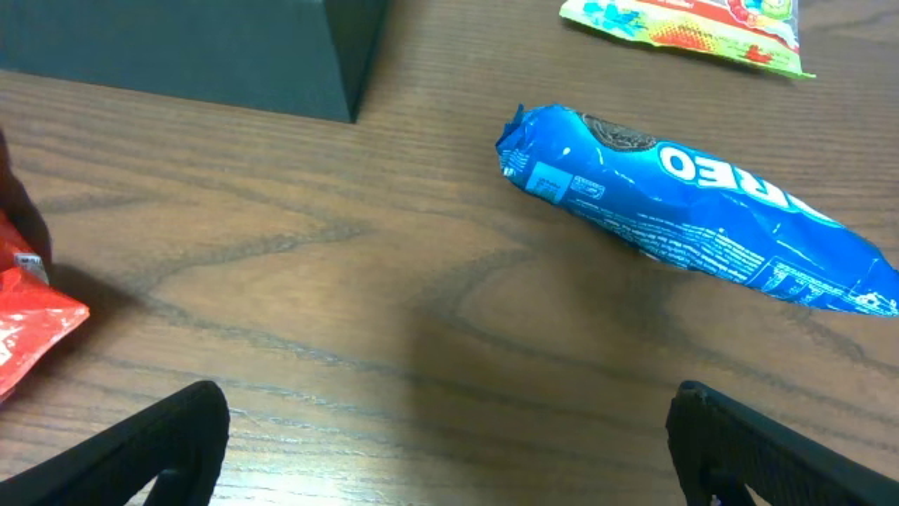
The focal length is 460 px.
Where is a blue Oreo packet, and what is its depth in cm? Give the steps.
Position in the image: (697, 211)
Edges: (685, 267), (720, 161)
Size in pixels = √((720 - 685)² + (267 - 161)²) = 112 px
True size ≈ 4.9 cm
Depth = focal length × true size / size in pixels = 460 × 4.9 / 112 = 20.1 cm
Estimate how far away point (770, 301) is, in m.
0.217
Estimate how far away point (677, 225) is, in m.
0.196
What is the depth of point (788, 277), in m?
0.189
